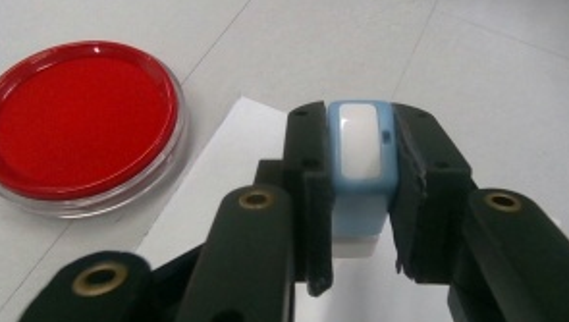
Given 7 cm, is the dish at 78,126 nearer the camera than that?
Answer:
no
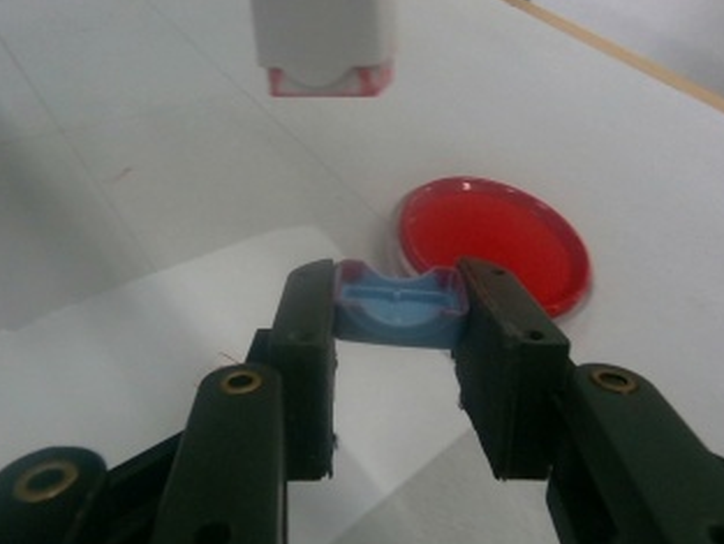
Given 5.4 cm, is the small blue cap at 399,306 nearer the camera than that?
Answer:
no
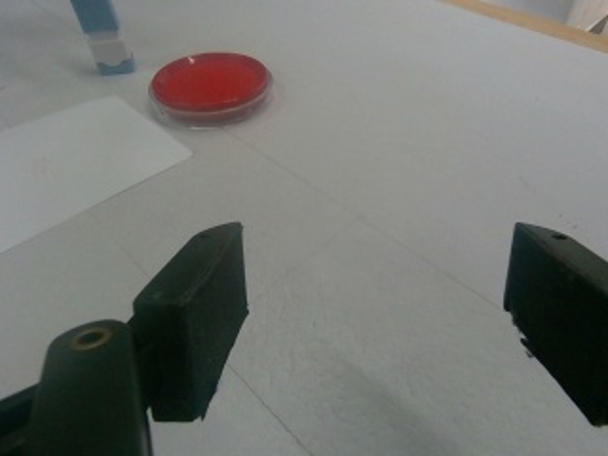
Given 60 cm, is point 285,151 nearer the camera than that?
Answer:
yes
